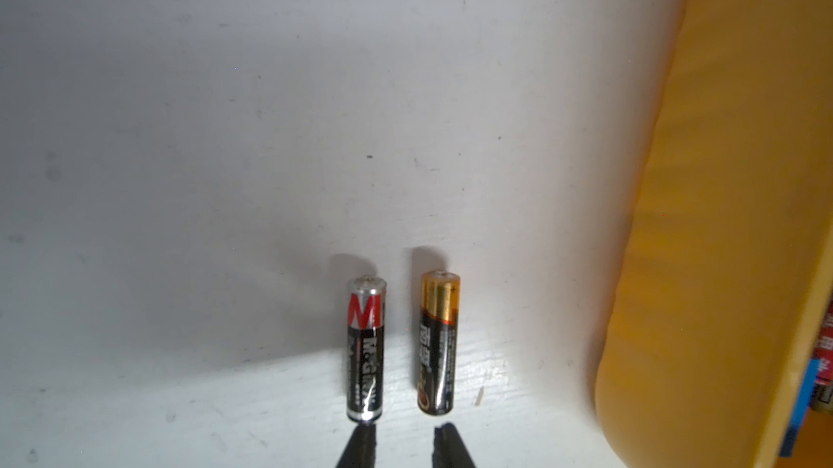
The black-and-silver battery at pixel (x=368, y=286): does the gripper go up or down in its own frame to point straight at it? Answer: Up.
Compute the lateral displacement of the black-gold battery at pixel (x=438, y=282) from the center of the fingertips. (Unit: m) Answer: 0.011 m right.
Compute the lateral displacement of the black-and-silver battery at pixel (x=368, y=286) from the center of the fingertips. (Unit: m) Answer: 0.013 m left.
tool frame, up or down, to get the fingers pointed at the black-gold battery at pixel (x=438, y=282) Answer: Up.
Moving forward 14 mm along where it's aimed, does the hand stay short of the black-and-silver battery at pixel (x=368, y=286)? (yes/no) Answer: Yes.
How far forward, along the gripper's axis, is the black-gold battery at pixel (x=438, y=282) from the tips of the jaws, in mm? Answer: Roughly 33 mm.
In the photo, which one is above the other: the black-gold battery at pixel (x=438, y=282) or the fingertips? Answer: The black-gold battery at pixel (x=438, y=282).
